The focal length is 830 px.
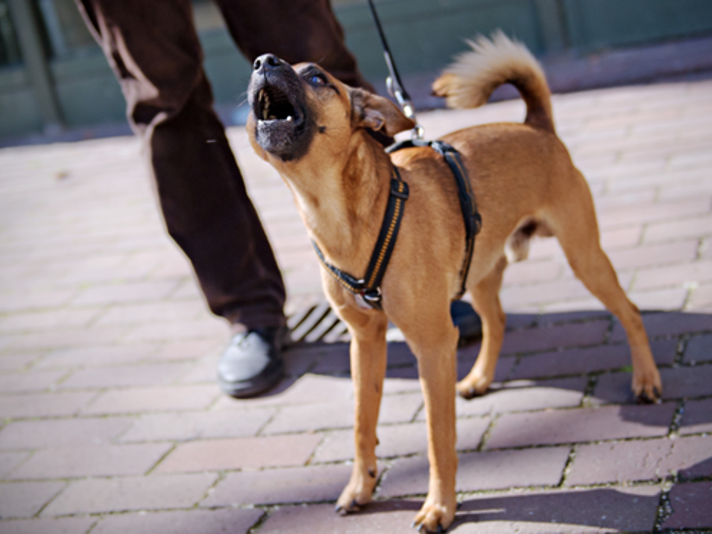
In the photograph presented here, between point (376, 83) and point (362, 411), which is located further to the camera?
point (376, 83)

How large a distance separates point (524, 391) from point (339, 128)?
1223mm

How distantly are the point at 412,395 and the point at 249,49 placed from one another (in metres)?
1.40

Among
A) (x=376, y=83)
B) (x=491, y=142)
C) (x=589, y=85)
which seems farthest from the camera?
(x=376, y=83)

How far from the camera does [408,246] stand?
2283 millimetres

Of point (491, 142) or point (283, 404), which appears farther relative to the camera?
point (283, 404)

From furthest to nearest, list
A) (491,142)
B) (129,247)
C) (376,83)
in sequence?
(376,83) > (129,247) > (491,142)

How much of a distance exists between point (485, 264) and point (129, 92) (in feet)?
5.23

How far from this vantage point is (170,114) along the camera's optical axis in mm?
3249

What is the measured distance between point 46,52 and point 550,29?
6.07 metres

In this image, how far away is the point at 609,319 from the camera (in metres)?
3.17

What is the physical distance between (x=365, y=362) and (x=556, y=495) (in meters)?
0.66

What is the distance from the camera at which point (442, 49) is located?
28.3 feet

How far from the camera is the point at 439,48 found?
8.62 metres

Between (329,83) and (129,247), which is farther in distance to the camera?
(129,247)

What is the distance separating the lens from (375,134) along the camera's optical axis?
2928 mm

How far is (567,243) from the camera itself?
2642 mm

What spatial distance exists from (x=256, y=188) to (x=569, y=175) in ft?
12.0

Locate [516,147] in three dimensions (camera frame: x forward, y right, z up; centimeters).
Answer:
(262, 51, 38)

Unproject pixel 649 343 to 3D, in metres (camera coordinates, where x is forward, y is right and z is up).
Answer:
(2.92, 1.05, -0.27)

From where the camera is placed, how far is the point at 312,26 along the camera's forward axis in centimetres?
302

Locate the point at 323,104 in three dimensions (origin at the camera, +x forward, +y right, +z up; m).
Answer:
(2.09, -0.08, 0.41)

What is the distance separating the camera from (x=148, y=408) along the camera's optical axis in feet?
11.1
